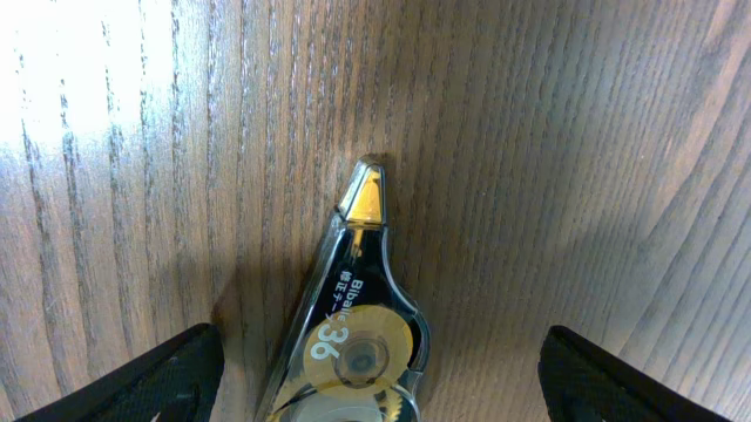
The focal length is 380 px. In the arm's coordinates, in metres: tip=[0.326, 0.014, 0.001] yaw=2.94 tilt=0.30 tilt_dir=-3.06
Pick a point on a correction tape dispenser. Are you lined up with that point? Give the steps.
Correction tape dispenser: at (352, 341)
Spot straight below the gripper: (371, 338)
Offset right in the image ≈ -0.005 m
Offset up in the image ≈ 0.000 m
Image right, in the arm's axes = (cos(yaw), sin(yaw)) = (cos(2.94), sin(2.94)) = (-0.980, 0.200)
Image up, in the arm's axes = (-sin(yaw), cos(yaw)) = (-0.200, -0.980)
Move = offset right × image right + offset up × image up = -0.005 × (-0.980, 0.200) + 0.000 × (-0.200, -0.980) = (0.005, -0.001) m
New position = tip + move = (0.326, 0.014) + (0.005, -0.001) = (0.331, 0.013) m
Distance to move = √(0.005² + (-0.001)²) = 0.005 m
Lined up (within 0.02 m)? 0.005 < 0.02, so yes
